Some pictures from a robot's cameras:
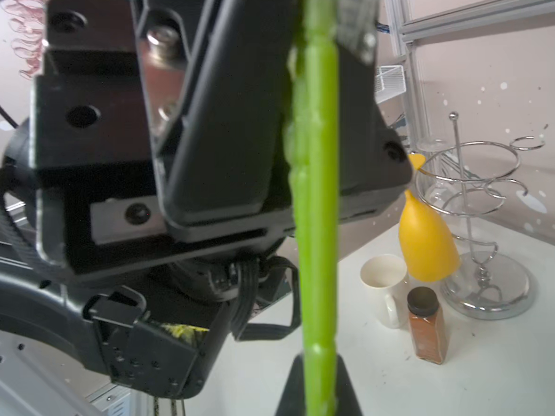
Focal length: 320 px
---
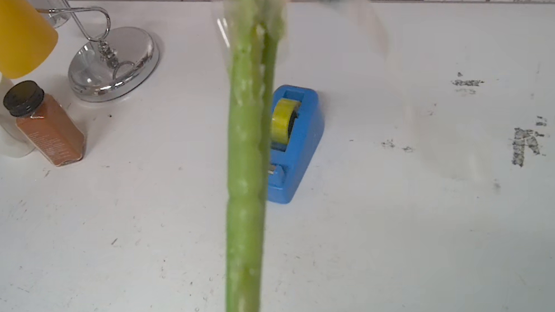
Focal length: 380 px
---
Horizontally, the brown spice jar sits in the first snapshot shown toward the right.
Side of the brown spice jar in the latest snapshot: left.
